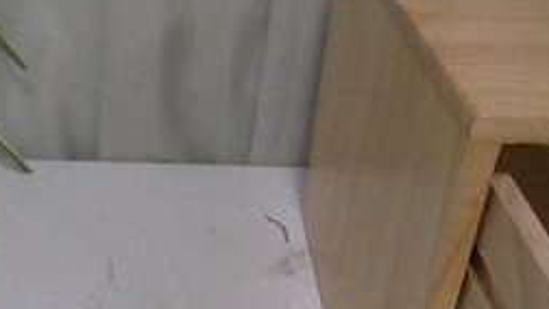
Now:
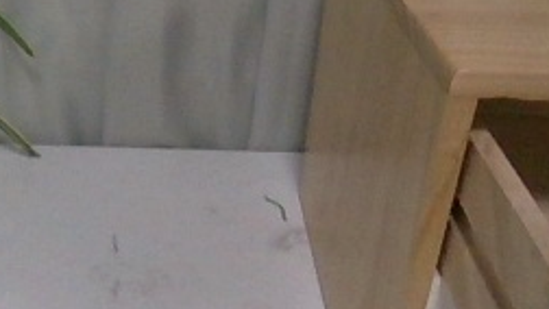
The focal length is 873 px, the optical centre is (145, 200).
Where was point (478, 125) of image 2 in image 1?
[499, 169]
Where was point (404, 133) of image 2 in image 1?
[417, 172]
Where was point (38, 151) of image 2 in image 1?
[31, 166]
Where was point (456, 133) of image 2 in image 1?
[477, 180]
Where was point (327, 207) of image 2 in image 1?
[332, 234]
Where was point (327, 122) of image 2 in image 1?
[332, 144]
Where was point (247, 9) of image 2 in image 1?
[248, 22]
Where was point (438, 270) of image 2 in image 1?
out of view
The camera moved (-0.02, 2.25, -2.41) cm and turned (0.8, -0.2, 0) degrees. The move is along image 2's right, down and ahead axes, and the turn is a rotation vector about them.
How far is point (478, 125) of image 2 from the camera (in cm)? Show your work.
Match in image 1: (499, 169)
Lens distortion: small
With the camera's turn undone = (499, 169) rotated by (-0.8, 0.2, 0) degrees = (502, 181)
Parallax in y = 181 - 125 = 56 px
Pixels from centre = 181 - 200 = -19 px
Depth = (focal length * move down - pixels from centre * move ahead) / parallax = (873 * 2.25 - (-19) * (-2.41)) / 56 = (1964.25 - 45.79) / 56 = 1918.46 / 56 = 34.3 cm
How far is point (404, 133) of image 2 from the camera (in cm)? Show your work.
Match in image 1: (417, 172)
Lens distortion: small
With the camera's turn undone = (417, 172) rotated by (-0.8, 0.2, 0) degrees = (420, 184)
Parallax in y = 184 - 133 = 51 px
Pixels from centre = 184 - 200 = -16 px
Depth = (focal length * move down - pixels from centre * move ahead) / parallax = (873 * 2.25 - (-16) * (-2.41)) / 51 = (1964.25 - 38.56) / 51 = 1925.69 / 51 = 37.8 cm
